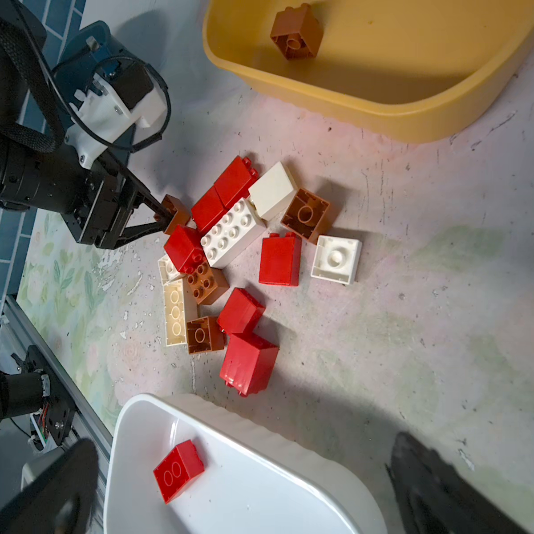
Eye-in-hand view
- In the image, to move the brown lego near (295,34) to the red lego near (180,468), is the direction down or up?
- Down.
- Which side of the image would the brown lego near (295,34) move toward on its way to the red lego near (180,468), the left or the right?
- Left.
